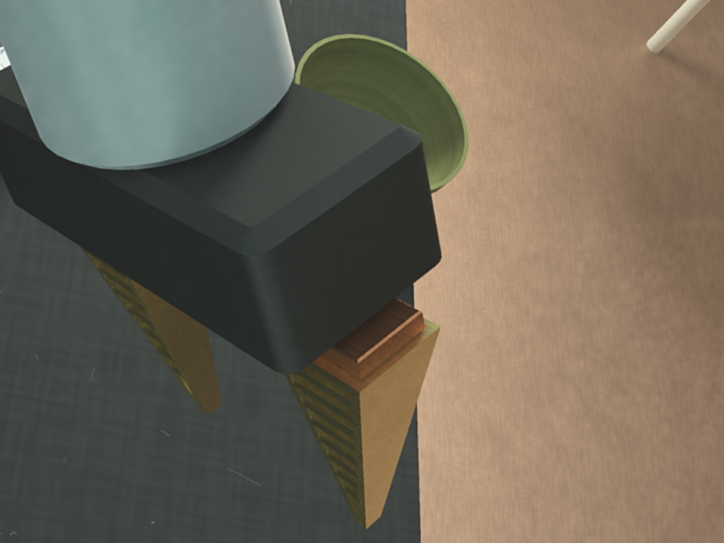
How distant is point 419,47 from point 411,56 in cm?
107.3

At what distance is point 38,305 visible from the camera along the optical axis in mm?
643

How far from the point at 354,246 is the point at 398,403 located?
0.171ft

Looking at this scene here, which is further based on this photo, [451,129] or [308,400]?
[451,129]

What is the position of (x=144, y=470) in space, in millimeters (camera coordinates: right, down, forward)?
(-114, 104, 621)

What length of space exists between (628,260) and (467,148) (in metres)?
1.093

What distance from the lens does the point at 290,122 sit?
272 mm

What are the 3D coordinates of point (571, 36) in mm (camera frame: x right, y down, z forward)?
(362, -406, 2053)

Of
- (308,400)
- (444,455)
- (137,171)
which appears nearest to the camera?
(137,171)

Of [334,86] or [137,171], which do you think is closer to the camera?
[137,171]

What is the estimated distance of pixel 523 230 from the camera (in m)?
1.750

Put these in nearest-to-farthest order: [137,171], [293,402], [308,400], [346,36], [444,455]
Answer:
1. [137,171]
2. [308,400]
3. [293,402]
4. [346,36]
5. [444,455]

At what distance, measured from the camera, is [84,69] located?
249mm

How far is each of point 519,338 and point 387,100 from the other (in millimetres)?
864

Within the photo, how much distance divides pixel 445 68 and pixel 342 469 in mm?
1586

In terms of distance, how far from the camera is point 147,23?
24.3 centimetres

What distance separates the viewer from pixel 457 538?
4.675 ft

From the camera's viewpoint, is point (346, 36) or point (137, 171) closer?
point (137, 171)

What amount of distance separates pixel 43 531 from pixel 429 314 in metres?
1.037

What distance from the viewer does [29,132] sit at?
29.8 centimetres

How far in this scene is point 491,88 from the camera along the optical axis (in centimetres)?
188.4

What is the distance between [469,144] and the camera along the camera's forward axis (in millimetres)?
1794

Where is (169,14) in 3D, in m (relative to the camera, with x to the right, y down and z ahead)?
(-0.040, -0.053, 0.244)
